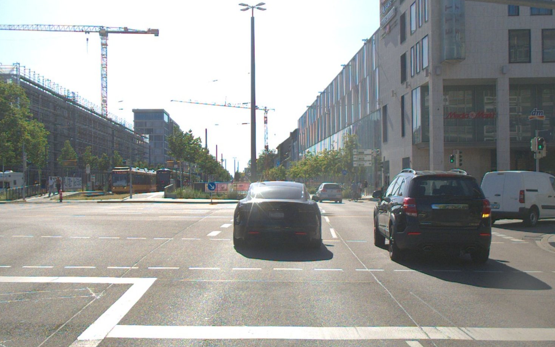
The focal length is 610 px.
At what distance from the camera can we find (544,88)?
51051mm

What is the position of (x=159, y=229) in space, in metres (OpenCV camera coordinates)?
(-3.48, 1.58, 17.86)

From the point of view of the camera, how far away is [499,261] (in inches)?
433

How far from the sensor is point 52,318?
6.67 m

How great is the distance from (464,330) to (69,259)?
7.72m

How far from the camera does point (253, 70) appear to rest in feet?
159

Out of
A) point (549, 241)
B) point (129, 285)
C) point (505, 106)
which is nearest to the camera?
point (129, 285)

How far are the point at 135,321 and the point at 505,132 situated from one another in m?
45.4

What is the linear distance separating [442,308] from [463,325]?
87 centimetres

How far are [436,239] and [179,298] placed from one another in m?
5.04

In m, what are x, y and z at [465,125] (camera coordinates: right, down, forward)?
(15.72, -3.83, 51.11)

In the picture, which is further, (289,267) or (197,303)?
(289,267)

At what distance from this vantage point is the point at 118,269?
33.6 feet

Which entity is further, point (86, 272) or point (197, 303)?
point (86, 272)

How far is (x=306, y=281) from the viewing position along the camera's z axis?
9243 mm

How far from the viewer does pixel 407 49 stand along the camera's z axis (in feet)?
179

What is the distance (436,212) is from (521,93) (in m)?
44.5

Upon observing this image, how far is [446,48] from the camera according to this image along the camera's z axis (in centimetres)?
4645

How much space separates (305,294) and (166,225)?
12010mm

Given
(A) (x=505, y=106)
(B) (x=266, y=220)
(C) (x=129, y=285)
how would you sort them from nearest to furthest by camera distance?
1. (C) (x=129, y=285)
2. (B) (x=266, y=220)
3. (A) (x=505, y=106)

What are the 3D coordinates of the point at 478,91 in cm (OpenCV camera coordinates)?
(1678, -654, 5117)

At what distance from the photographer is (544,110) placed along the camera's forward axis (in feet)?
168

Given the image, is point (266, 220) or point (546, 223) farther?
point (546, 223)
